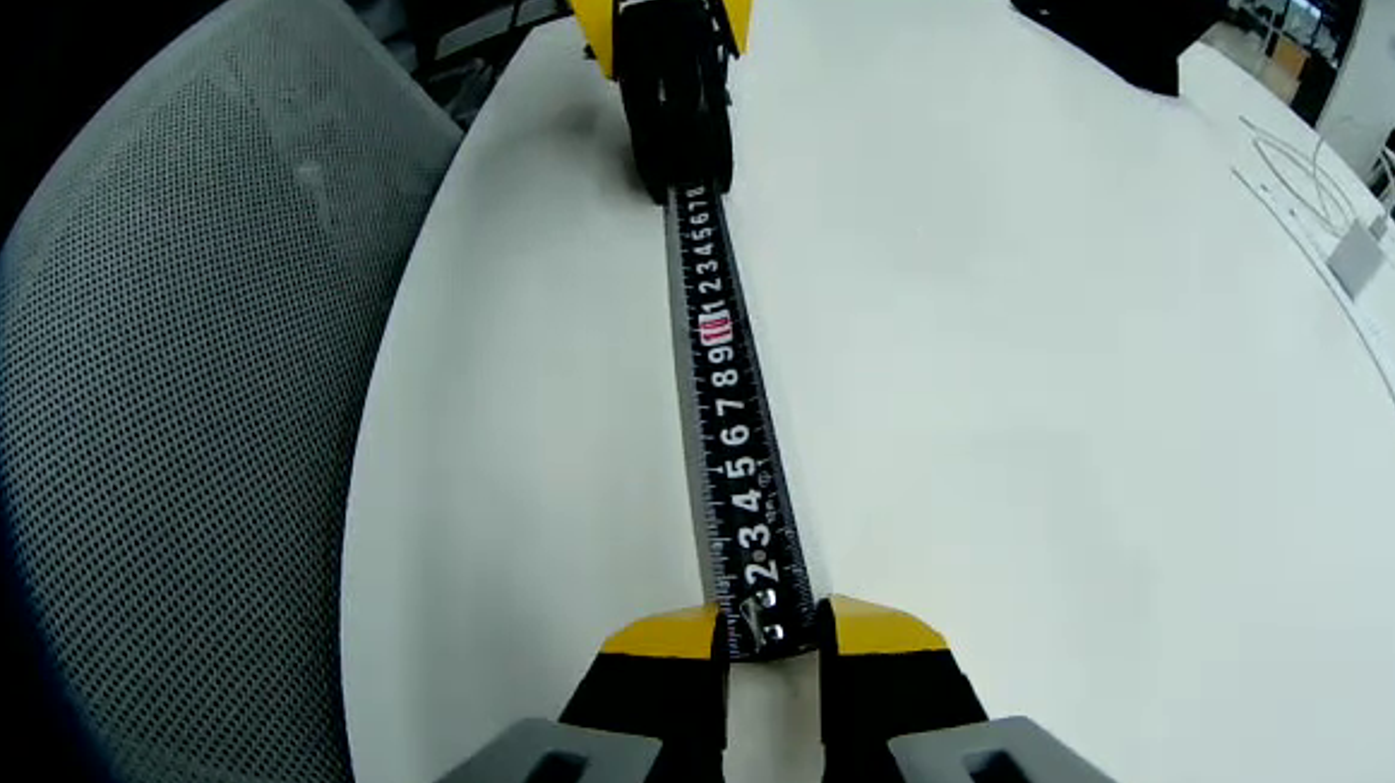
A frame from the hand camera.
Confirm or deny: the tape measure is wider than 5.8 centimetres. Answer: No.
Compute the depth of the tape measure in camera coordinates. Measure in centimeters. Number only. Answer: 13.1
